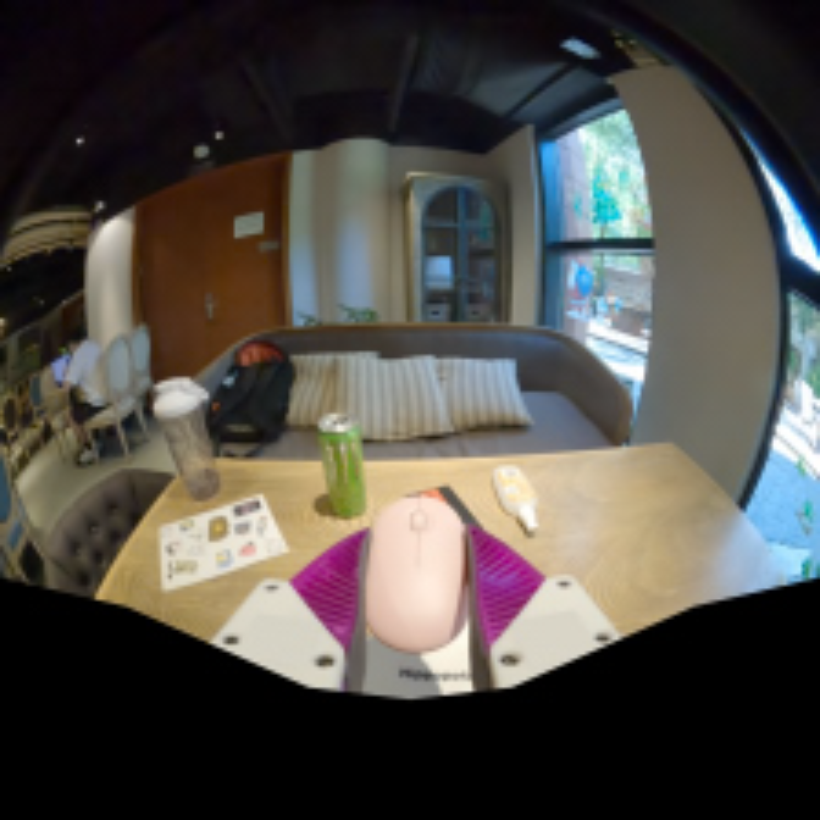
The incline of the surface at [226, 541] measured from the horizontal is 1°.
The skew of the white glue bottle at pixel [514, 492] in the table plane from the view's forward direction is 10°.
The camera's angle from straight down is 66°.
